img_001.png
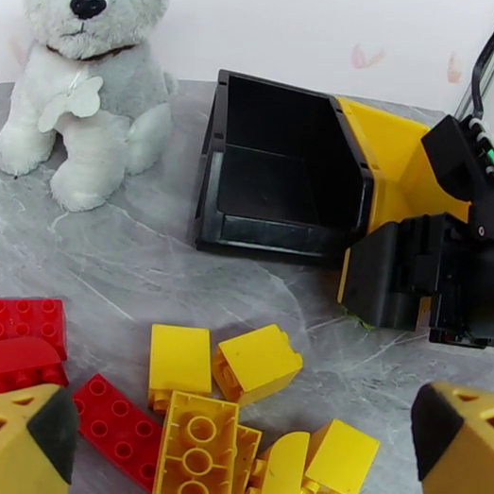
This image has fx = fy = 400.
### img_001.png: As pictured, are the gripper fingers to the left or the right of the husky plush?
right

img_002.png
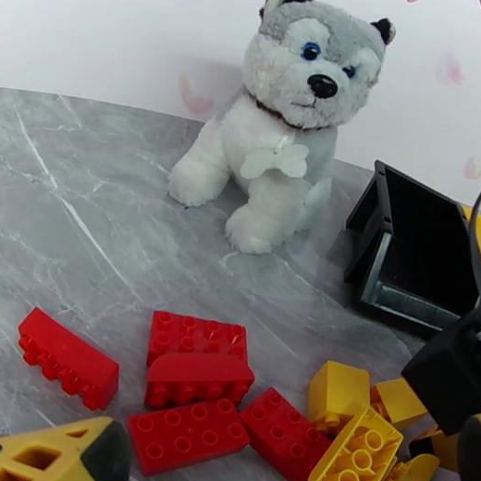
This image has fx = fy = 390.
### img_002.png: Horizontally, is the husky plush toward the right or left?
right

